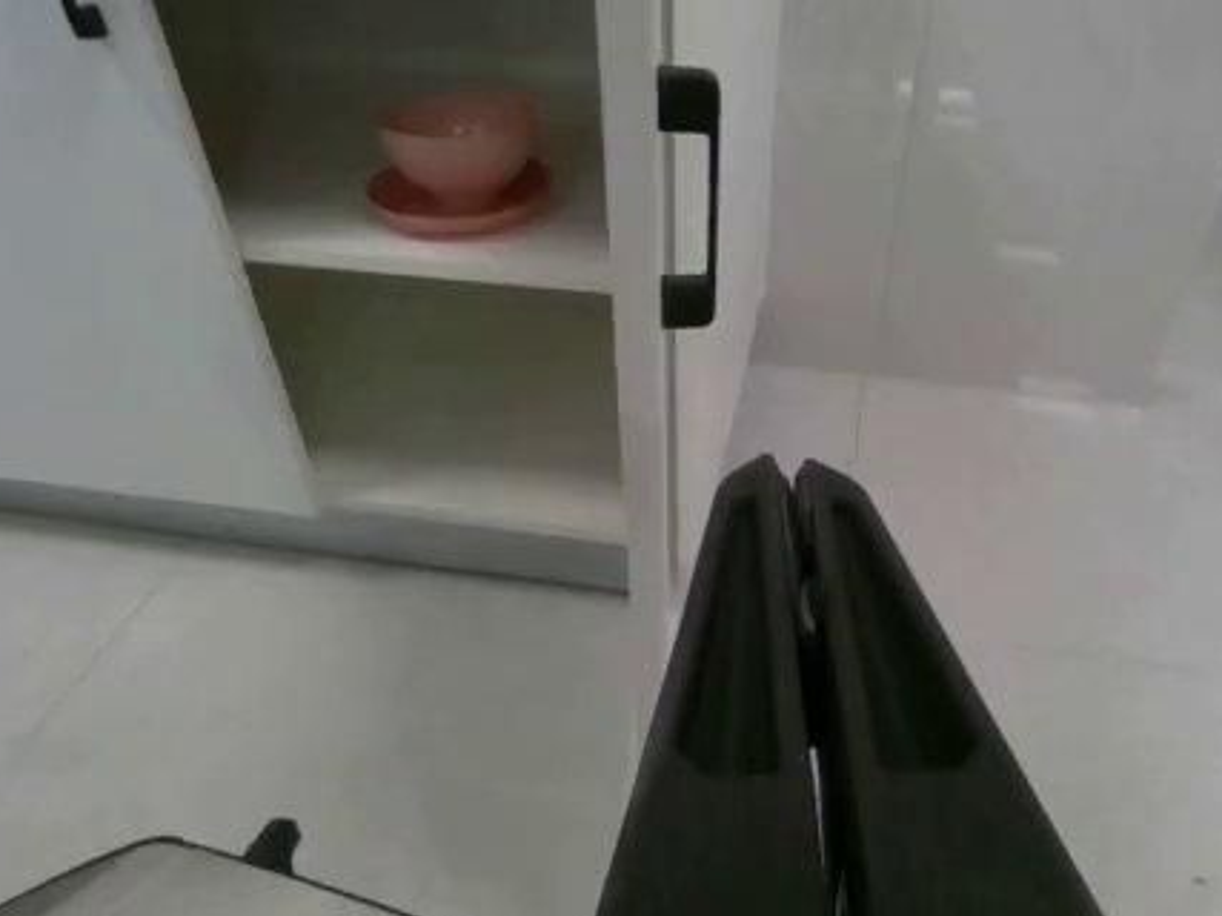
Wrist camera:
Edge to edge, how wide is the pink bowl at <462, 130>? In centimetres, please. Return JSON.
Answer:
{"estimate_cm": 12.3}
How far is the pink bowl at <462, 130> from me, looking through this camera? In centimetres, please. Return JSON.
Answer:
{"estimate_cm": 83.2}
